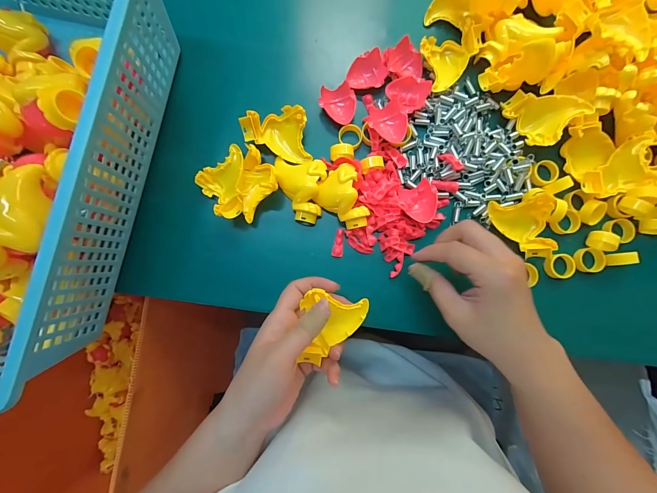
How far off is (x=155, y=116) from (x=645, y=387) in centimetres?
73.0

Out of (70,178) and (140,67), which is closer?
(70,178)

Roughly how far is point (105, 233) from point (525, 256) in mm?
418

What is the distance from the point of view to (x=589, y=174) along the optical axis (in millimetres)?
311

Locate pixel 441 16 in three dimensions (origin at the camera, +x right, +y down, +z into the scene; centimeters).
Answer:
(12.7, -25.7, 34.4)

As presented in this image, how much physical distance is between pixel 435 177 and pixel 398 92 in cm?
10.1

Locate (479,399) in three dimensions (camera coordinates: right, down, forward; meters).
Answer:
(0.224, 0.228, 0.455)

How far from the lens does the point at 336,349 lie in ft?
0.890

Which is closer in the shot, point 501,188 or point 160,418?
point 501,188

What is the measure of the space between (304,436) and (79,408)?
0.875 m

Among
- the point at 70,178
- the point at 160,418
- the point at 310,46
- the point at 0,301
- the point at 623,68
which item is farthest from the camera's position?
the point at 310,46

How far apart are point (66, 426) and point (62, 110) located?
904mm

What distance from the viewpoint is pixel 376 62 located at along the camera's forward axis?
13.31 inches

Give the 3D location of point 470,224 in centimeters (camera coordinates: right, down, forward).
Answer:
(12.2, -1.9, 26.3)

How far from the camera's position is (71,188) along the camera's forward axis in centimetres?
22.2

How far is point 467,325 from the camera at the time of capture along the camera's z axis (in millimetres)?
251

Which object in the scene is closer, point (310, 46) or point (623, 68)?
point (623, 68)

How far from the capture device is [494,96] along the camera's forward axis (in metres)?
0.334

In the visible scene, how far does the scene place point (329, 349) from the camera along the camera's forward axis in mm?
272

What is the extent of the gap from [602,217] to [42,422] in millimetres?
1128

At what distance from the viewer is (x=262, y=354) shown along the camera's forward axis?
23.5 cm

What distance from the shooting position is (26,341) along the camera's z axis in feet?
0.704

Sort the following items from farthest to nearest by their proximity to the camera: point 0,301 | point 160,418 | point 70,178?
point 160,418 > point 0,301 > point 70,178
